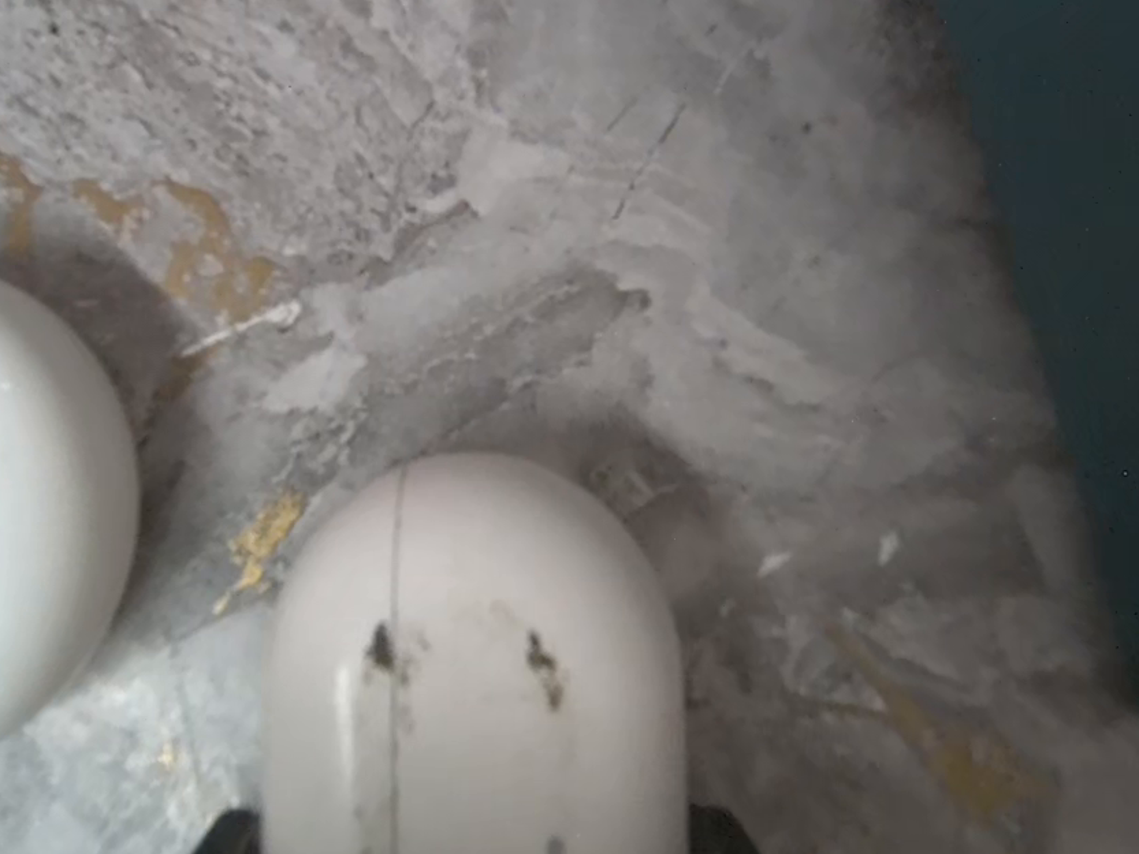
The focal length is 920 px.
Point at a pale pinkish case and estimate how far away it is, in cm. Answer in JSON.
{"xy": [471, 734], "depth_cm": 7.5}
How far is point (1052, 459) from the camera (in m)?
0.101
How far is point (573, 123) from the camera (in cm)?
10.9
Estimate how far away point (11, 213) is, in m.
0.112
